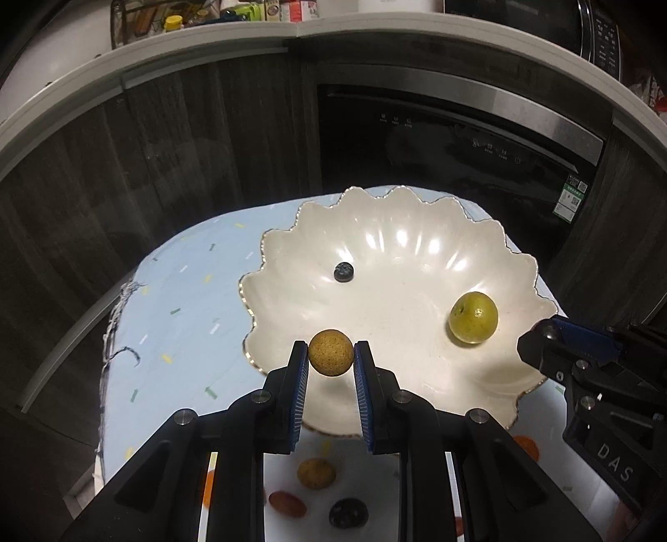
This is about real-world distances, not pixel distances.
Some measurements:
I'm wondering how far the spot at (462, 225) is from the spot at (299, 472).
about 29.9 cm
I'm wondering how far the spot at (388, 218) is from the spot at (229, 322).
about 21.9 cm
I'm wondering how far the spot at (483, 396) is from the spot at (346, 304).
about 16.0 cm
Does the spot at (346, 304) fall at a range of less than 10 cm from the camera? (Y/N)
N
